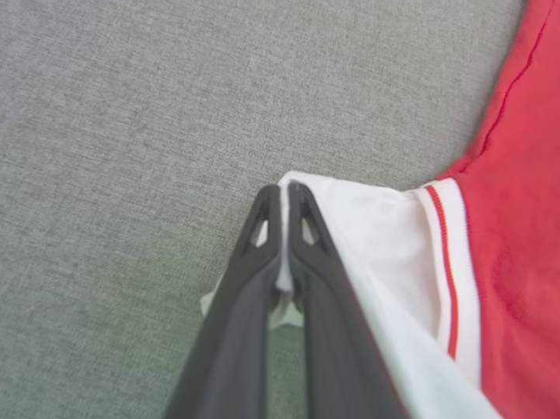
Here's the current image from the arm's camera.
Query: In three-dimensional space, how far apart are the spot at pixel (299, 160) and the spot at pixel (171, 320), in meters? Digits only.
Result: 0.077
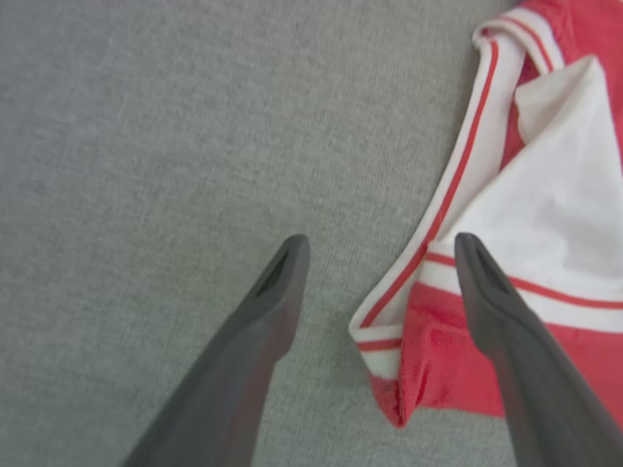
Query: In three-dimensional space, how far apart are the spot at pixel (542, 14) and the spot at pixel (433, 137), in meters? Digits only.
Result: 0.075
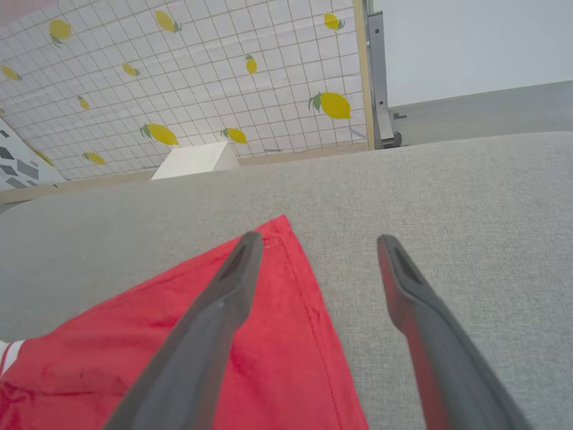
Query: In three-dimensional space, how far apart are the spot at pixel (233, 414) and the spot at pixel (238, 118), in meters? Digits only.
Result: 0.857
